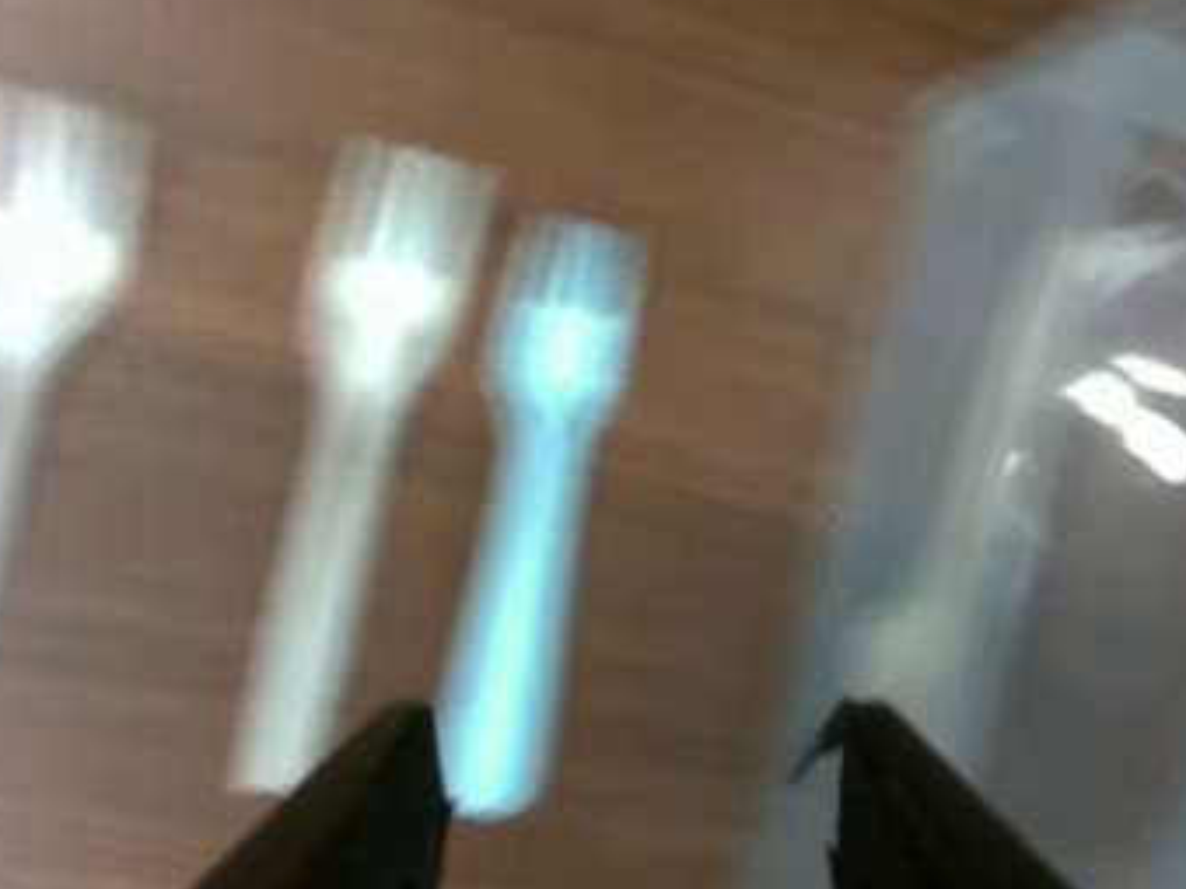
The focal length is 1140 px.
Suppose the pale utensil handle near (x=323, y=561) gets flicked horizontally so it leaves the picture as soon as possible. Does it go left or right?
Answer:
left
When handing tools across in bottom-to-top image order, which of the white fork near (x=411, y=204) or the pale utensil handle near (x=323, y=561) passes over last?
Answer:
the white fork
